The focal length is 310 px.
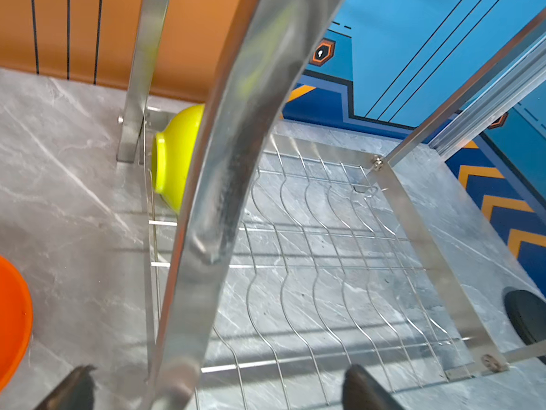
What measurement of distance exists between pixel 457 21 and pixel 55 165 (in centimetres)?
65.1

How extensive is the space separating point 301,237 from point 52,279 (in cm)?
28.9

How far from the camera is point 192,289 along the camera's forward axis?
0.11 m

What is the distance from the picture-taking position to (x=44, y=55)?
1.210 feet

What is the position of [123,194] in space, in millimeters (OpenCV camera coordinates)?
(-166, -11, 326)

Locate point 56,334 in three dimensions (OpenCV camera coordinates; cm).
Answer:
(-17.3, 9.7, 22.7)

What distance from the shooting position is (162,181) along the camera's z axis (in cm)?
26.3

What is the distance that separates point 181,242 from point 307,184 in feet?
1.34

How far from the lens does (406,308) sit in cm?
44.6

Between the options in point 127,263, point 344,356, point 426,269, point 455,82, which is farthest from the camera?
point 455,82

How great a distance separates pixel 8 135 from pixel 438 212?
0.68 metres

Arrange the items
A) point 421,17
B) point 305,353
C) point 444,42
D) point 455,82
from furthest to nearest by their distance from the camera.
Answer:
1. point 455,82
2. point 444,42
3. point 421,17
4. point 305,353

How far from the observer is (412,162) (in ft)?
2.34

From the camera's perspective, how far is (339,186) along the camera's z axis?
0.54 metres

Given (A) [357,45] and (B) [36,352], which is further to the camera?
(A) [357,45]

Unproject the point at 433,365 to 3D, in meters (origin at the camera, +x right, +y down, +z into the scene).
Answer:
(0.186, 0.178, 0.413)

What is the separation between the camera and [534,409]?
17.95 inches

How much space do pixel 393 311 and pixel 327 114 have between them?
0.38 meters

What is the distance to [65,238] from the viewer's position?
26.9 cm

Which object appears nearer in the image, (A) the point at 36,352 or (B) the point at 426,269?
(A) the point at 36,352

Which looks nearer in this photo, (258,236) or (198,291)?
(198,291)

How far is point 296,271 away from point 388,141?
437mm

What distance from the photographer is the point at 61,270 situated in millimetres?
253
